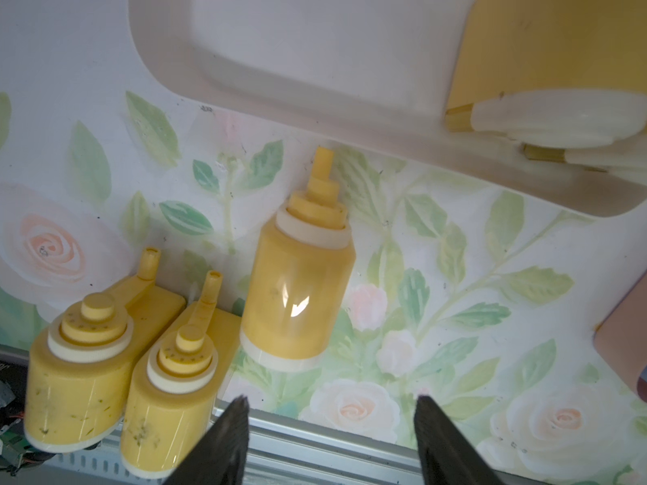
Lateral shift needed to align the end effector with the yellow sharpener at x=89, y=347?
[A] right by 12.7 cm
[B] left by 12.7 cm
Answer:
[B]
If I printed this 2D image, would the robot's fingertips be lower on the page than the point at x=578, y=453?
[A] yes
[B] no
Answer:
[B]
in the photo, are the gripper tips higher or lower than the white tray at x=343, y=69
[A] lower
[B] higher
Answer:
[A]
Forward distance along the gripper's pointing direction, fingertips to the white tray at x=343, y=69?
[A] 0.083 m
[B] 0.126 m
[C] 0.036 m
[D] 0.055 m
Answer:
[B]
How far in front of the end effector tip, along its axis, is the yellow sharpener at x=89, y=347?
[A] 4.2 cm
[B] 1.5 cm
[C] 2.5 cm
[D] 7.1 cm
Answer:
[A]
